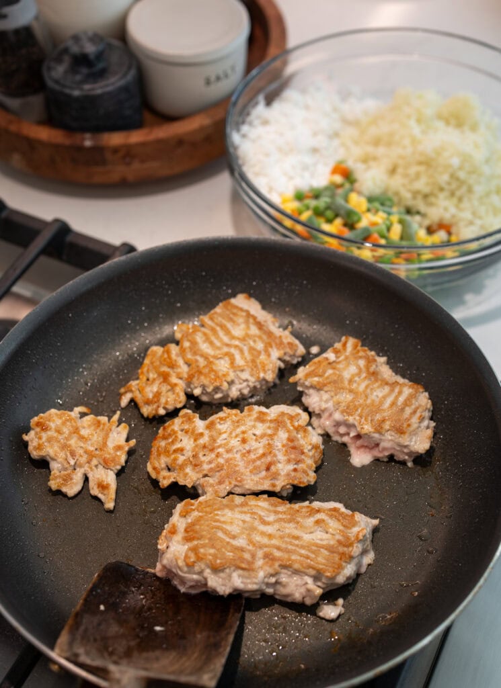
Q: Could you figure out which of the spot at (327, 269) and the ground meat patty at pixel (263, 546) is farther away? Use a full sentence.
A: Of the spot at (327, 269) and the ground meat patty at pixel (263, 546), the camera is farther from the spot at (327, 269).
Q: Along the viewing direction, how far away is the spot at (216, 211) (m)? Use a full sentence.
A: Measured from the camera, the spot at (216, 211) is 0.780 m away.
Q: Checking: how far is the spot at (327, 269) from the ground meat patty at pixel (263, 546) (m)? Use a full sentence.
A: The spot at (327, 269) and the ground meat patty at pixel (263, 546) are 0.196 m apart.
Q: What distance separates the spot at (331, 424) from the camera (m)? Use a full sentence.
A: The distance between the lens and the spot at (331, 424) is 0.621 m.
